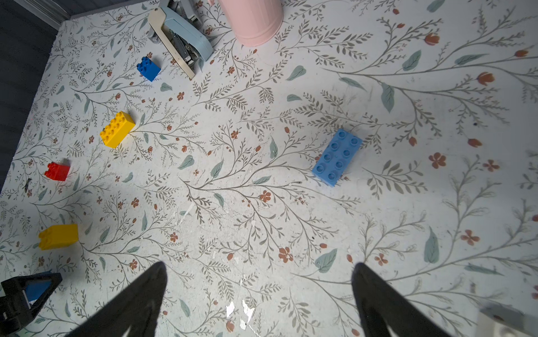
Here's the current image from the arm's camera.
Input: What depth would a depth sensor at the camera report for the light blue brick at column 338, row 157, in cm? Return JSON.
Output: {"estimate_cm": 23.5}
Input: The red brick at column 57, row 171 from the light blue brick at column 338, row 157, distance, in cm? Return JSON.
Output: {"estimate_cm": 54.5}
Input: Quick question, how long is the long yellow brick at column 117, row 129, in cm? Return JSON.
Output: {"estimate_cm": 7.1}
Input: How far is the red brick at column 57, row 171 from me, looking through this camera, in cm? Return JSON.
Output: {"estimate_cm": 39.3}
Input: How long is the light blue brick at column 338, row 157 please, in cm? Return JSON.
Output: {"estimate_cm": 6.6}
